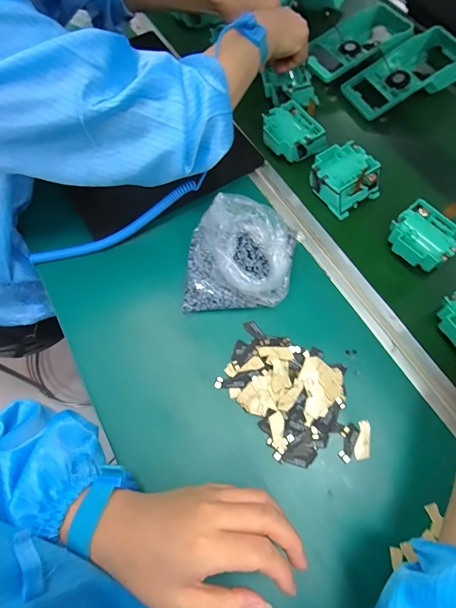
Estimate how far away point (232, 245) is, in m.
0.40
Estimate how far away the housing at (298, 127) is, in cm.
51.0
